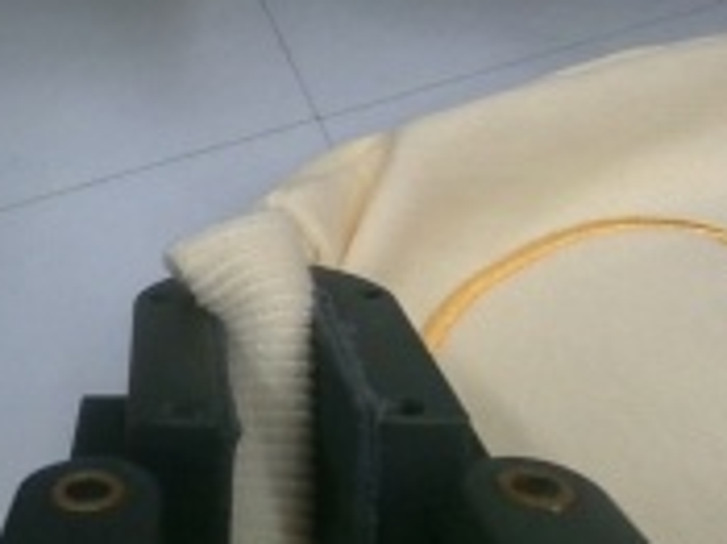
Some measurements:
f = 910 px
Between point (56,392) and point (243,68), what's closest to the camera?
Point (56,392).
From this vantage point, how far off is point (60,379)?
Roughly 0.141 m.
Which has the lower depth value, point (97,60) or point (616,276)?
Point (616,276).
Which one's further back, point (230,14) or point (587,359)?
Point (230,14).
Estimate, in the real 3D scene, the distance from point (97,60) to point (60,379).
Roughly 0.070 m.
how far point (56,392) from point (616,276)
Roughly 0.087 m.
